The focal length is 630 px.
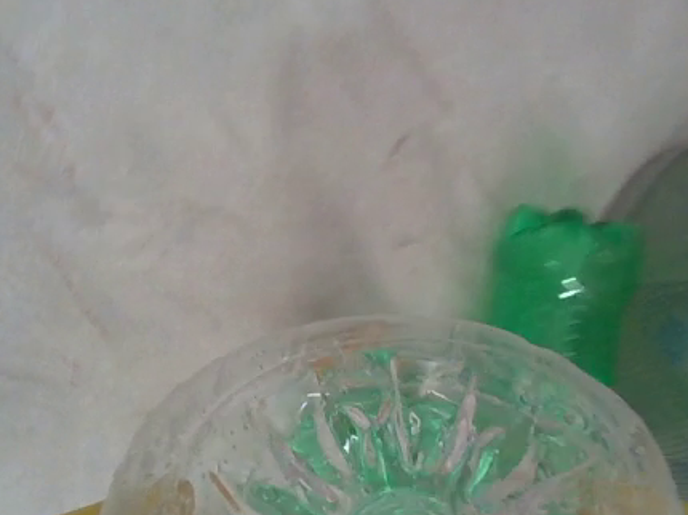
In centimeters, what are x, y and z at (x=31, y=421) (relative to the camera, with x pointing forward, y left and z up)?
(22.5, 11.0, -5.8)

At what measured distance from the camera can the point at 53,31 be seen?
0.221 m

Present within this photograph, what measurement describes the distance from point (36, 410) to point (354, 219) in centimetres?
14.0

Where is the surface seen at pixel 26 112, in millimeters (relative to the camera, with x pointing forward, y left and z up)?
(219, 107, 49)

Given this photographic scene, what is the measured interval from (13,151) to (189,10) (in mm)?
80

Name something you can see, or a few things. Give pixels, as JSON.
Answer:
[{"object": "clear bottle", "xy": [399, 512]}]

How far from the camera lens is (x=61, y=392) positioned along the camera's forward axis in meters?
0.228

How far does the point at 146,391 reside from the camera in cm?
23.9

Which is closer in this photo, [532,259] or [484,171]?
[532,259]

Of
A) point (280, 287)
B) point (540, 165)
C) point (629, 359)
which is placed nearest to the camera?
point (280, 287)

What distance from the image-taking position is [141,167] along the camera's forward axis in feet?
0.770

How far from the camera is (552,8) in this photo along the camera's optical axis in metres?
0.303

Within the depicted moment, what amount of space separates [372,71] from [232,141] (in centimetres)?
6.8

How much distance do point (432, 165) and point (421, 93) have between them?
32mm

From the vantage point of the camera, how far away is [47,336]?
22.5 centimetres

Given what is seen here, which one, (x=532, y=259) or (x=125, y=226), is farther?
(x=532, y=259)

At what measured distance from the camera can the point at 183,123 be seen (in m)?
0.239

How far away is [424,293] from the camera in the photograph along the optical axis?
0.933ft
